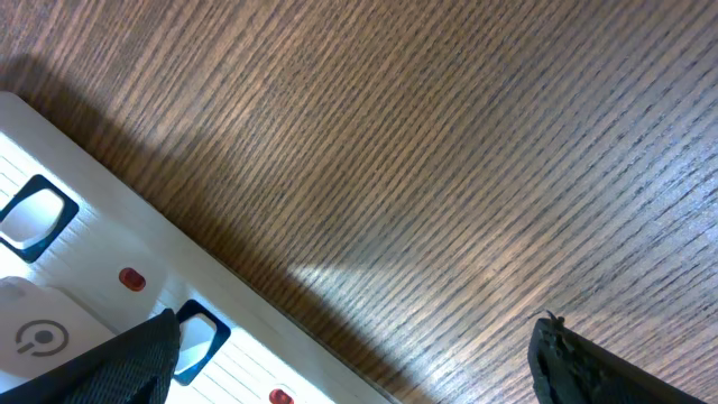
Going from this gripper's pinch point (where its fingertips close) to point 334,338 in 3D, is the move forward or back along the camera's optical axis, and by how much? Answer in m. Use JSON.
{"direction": "forward", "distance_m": 0.024}

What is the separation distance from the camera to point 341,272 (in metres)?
0.113

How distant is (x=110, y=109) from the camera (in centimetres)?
11.1

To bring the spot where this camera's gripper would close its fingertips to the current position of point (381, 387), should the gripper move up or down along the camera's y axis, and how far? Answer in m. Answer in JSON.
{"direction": "down", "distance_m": 0.027}

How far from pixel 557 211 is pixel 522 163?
1.7 cm

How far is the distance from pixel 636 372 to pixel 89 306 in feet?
0.422

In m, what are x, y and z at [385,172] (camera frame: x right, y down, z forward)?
(0.009, -0.008, 0.104)

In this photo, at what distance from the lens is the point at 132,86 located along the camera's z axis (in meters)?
0.108

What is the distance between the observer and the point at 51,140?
0.106 meters

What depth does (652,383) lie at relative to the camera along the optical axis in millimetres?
62

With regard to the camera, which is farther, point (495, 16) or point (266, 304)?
point (266, 304)

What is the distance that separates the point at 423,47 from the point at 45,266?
0.117 meters

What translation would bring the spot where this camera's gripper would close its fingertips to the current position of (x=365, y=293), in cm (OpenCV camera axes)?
(0.3, -0.6, 1.8)

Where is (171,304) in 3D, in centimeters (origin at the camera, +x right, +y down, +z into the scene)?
(-5.1, 2.9, 10.1)

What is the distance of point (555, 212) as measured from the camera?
0.100 meters

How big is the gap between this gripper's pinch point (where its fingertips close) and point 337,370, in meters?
0.028

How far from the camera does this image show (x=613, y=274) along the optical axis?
0.101 meters

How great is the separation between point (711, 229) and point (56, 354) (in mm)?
161

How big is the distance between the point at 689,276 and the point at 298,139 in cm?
11.4

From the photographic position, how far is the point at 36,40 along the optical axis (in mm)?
109

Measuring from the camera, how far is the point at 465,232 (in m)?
0.104

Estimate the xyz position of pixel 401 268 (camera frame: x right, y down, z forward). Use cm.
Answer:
(1.4, 2.0, 11.0)

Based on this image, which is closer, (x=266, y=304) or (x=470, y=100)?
(x=470, y=100)

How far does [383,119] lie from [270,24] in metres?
0.040

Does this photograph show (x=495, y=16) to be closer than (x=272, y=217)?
Yes
